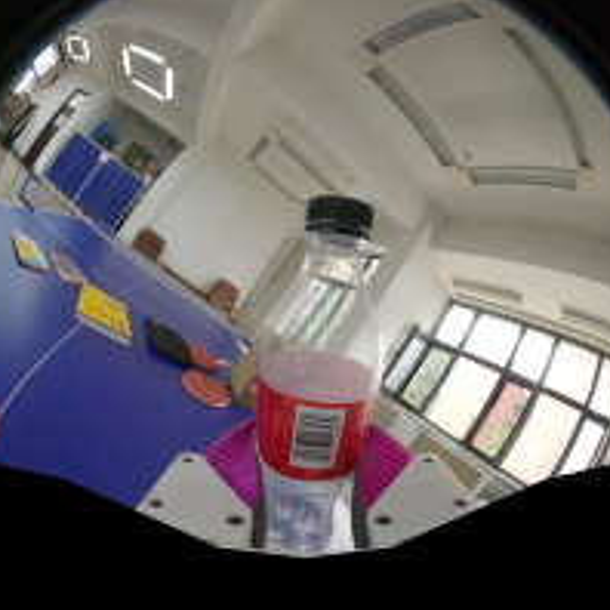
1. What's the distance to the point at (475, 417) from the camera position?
2.83m
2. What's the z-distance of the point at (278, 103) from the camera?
2.62m
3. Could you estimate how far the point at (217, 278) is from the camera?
6.27m
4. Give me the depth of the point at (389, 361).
3.83m
